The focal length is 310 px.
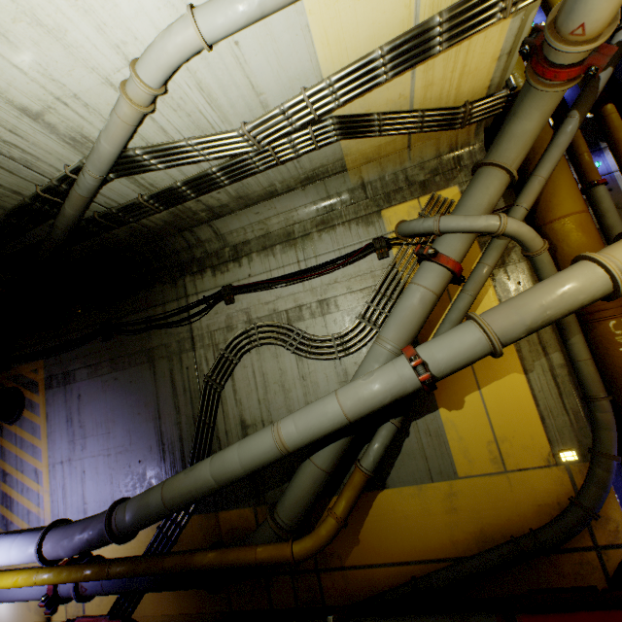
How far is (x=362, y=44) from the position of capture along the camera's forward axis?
3.30m

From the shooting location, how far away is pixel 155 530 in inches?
229

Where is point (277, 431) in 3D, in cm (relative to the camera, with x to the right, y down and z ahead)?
(-46, 166, 426)

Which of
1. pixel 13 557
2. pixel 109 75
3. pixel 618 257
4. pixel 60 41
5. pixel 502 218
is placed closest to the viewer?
pixel 60 41

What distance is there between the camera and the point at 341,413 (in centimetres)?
405

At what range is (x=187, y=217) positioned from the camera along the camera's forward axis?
5656mm

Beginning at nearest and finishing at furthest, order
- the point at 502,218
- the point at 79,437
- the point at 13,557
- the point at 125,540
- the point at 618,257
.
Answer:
the point at 618,257, the point at 502,218, the point at 125,540, the point at 13,557, the point at 79,437

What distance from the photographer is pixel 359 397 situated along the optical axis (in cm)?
402

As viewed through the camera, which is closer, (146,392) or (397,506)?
(397,506)

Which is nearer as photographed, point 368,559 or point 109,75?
point 109,75

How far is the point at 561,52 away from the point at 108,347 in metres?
8.61

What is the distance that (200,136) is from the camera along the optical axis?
3.88 meters

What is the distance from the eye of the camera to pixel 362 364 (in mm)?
4625

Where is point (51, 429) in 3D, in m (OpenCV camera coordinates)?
(-5.66, 2.58, 6.80)

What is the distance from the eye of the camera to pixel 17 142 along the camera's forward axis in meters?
3.52

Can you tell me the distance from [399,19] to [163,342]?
6198mm

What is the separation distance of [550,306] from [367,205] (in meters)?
3.25

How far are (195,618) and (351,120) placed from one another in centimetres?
834

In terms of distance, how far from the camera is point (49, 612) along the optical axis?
517 centimetres

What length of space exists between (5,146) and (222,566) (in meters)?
5.90

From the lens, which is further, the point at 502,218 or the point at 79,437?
the point at 79,437

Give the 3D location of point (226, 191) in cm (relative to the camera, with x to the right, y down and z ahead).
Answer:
(-141, -199, 520)

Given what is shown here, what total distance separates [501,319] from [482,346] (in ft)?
1.28
